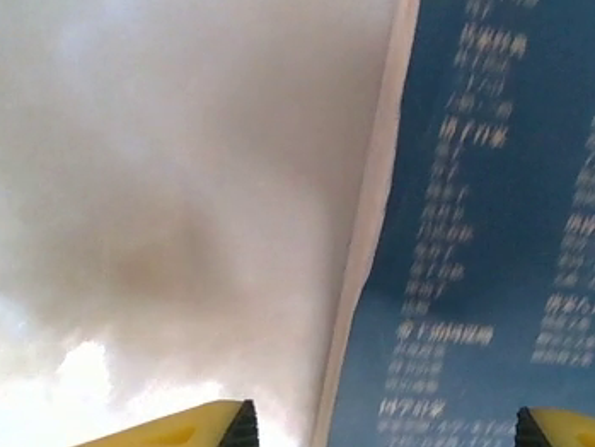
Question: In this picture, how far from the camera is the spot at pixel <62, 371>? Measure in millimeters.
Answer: 117 mm.

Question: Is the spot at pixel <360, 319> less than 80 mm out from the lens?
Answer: Nope.

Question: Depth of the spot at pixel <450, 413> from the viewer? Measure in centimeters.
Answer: 12.2 cm.

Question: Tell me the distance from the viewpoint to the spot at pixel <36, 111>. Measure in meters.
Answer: 0.105 m.

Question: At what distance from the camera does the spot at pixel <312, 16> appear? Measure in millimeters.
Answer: 105 mm.

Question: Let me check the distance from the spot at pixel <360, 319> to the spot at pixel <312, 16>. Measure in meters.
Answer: 0.051 m.

